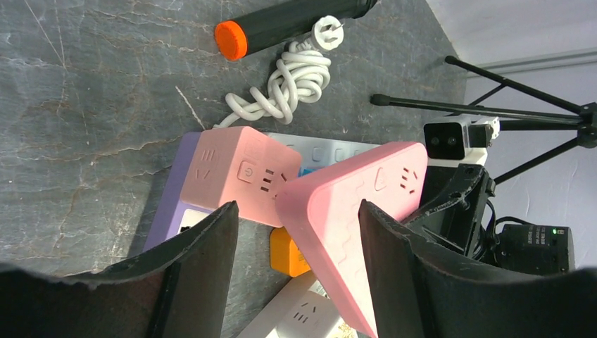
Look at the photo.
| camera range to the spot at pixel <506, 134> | 792 millimeters |
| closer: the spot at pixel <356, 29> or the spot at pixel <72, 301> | the spot at pixel <72, 301> |
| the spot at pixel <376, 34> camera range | 475 millimeters |
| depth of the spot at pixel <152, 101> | 240 millimeters |
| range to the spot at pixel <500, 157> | 789 millimeters |
